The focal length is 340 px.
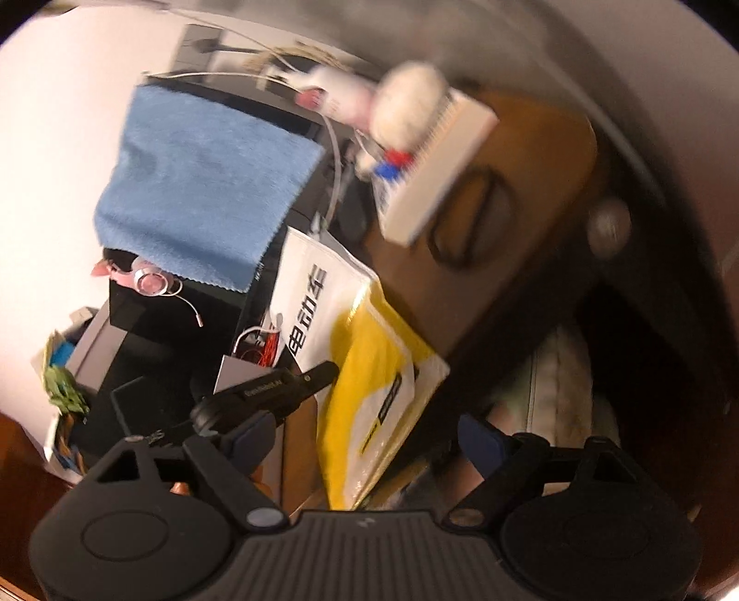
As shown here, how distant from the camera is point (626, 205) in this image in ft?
0.359

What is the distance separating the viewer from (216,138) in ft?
1.497

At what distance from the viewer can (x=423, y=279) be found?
21.6cm

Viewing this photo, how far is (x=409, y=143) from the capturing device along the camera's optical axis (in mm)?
208

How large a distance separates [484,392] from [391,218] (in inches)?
5.41

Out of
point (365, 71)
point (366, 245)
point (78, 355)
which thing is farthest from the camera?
point (78, 355)

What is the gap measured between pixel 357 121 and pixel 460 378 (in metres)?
0.361

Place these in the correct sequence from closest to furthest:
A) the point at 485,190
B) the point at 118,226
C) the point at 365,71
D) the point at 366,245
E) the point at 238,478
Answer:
the point at 238,478
the point at 485,190
the point at 366,245
the point at 365,71
the point at 118,226

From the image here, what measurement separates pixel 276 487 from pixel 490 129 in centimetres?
44.5

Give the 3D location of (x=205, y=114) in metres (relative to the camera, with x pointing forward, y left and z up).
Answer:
(0.426, 0.261, 0.360)

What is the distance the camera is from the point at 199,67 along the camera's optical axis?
44.8 cm

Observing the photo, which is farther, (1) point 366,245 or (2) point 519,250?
(1) point 366,245

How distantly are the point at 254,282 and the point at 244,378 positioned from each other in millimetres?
219

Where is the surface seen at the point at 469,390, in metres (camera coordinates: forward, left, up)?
(0.184, -0.057, -0.030)

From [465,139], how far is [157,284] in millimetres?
609

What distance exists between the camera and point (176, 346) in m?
0.753

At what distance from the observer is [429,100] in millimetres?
187

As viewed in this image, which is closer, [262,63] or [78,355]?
[262,63]

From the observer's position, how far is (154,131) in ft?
1.395

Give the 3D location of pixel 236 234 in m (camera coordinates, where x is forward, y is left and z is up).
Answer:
(0.573, 0.237, 0.185)

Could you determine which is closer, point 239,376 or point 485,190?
point 485,190

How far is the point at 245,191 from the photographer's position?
1.717 ft
